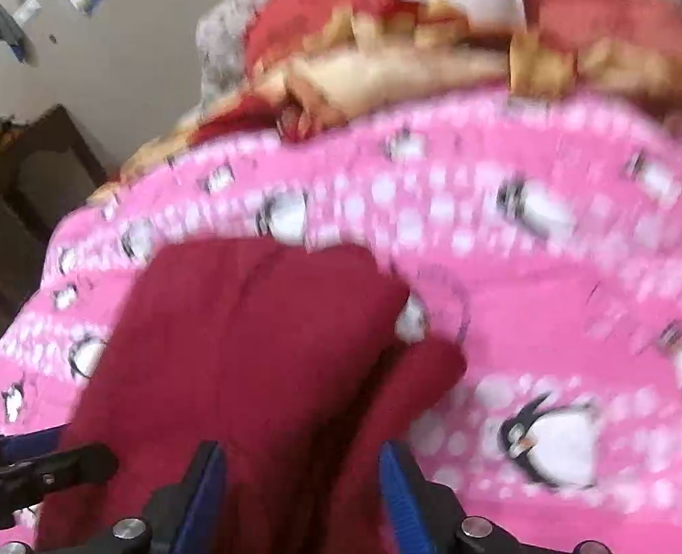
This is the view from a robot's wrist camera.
point x=459, y=284 depth value	23.2 cm
greater camera distance (point x=403, y=382, point x=389, y=191)	Point x=389, y=191
sensor-to-point x=412, y=211 distance	26.7 cm
point x=515, y=360 distance from lens	19.6 cm
point x=641, y=325 depth (from camera)	18.7 cm
point x=596, y=304 depth value	19.5 cm
